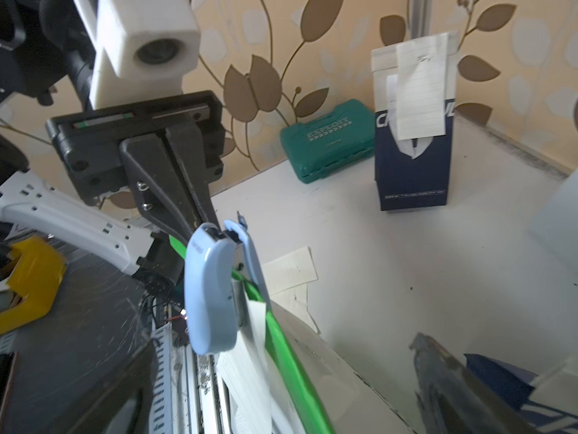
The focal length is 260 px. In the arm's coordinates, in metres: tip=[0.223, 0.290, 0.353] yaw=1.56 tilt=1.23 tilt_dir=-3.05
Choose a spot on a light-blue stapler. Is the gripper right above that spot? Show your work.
Light-blue stapler: pixel (210, 294)
Going straight down, the gripper lands at: (287, 360)
Offset right in the image ~ -0.035 m
Offset up in the image ~ 0.027 m
Image right, in the arm's axes = (cos(yaw), sin(yaw)) = (cos(1.56), sin(1.56)) = (0.011, 1.000)
Image up, in the arm's axes = (-sin(yaw), cos(yaw)) = (-1.000, 0.011)
Move = offset right * image right + offset up * image up = -0.035 * (0.011, 1.000) + 0.027 * (-1.000, 0.011) = (-0.027, -0.035) m
Target = tip + move = (0.223, 0.290) + (-0.027, -0.035) = (0.196, 0.255) m
Length of the move = sqrt((-0.027)**2 + (-0.035)**2) = 0.044 m
Lined up (within 0.02 m)? 0.044 >= 0.02, so no
